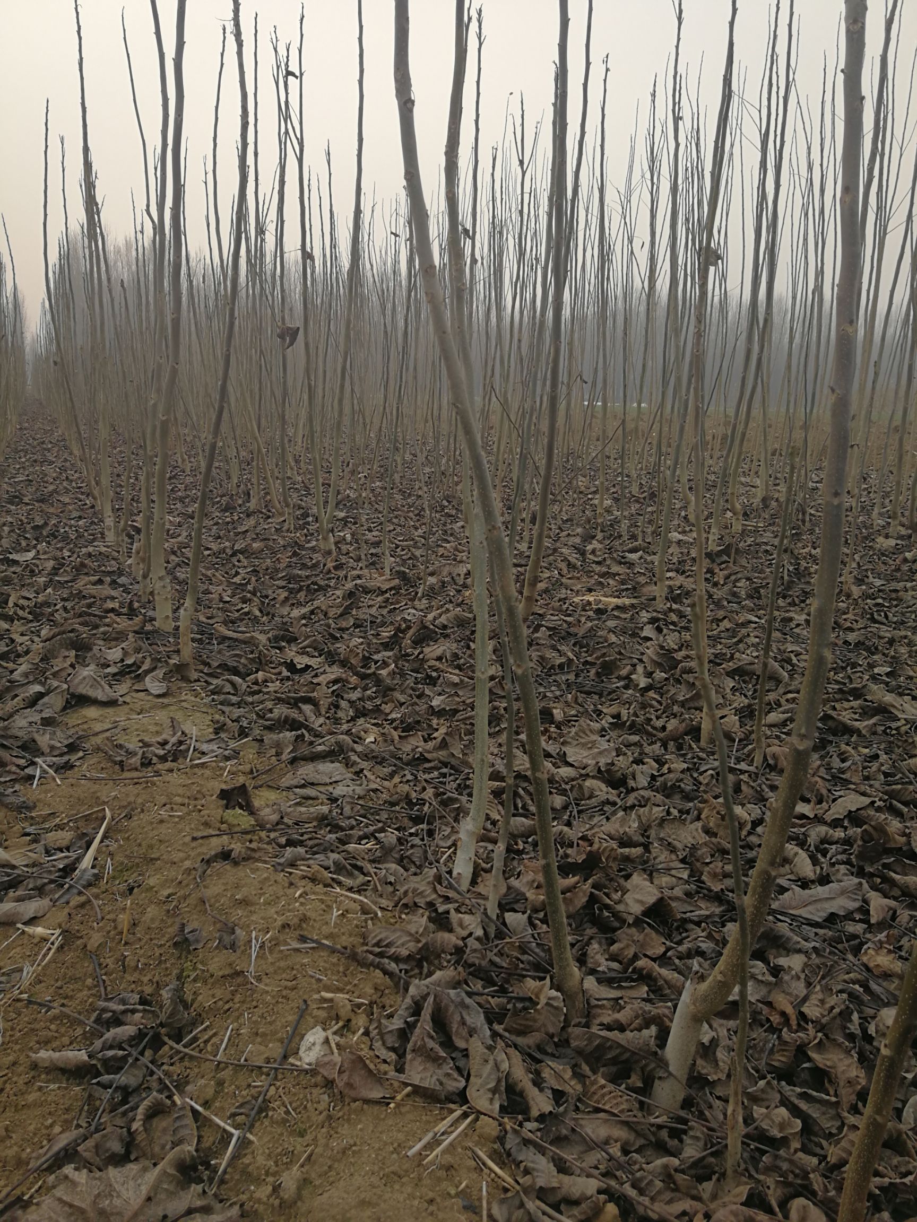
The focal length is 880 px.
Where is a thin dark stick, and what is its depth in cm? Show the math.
Location: (259, 1098)
Edge pixels: (213, 1190), (306, 1002)
Apparent size = √((306 - 213)² + (1190 - 1002)²) = 210 px
Real size ≈ 21.0 cm
Distance from the camera = focal length × real size / apparent size = 880 × 21.0 / 210 = 88.0 cm
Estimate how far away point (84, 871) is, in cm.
120.9
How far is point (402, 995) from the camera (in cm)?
103.3
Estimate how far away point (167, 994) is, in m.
1.02
